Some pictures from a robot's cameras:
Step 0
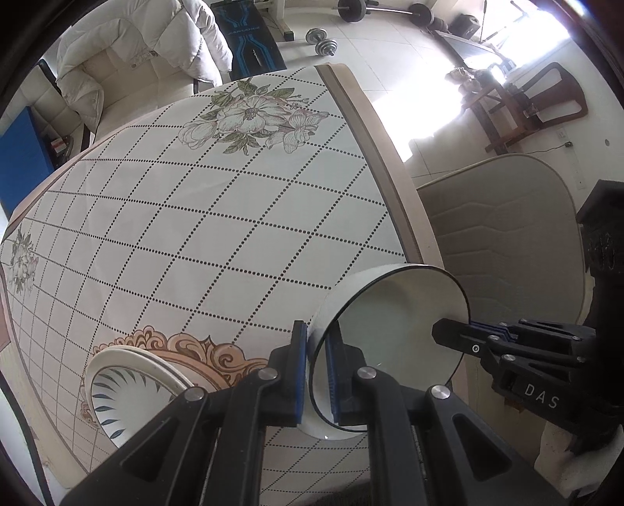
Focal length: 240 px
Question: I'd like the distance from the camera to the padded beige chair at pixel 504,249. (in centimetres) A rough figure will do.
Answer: 33cm

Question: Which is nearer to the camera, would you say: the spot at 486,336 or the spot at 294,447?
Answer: The spot at 486,336

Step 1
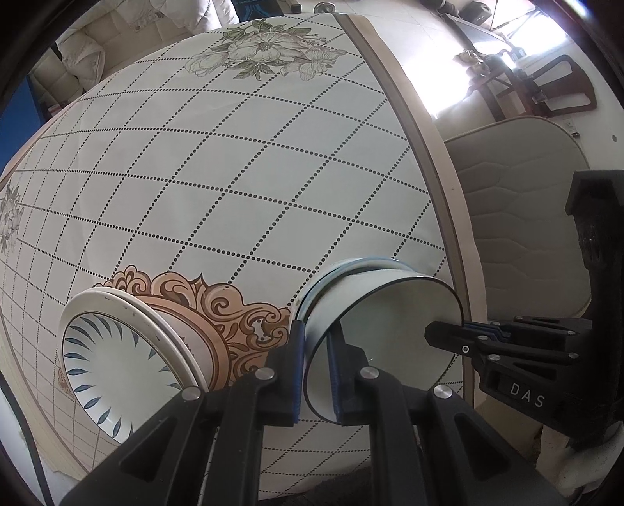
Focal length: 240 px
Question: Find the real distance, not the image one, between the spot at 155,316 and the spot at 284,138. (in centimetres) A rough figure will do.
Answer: 20cm

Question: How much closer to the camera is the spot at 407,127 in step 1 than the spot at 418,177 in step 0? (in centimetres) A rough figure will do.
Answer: 83cm

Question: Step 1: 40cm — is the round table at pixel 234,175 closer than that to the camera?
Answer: Yes

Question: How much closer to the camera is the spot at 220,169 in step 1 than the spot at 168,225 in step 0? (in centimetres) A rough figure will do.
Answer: 4cm

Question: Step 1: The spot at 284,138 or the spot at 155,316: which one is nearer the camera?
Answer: The spot at 155,316

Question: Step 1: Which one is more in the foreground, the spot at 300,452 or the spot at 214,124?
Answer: The spot at 214,124

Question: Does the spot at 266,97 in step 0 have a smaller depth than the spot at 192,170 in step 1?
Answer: No

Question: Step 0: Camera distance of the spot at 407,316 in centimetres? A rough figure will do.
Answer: 15cm

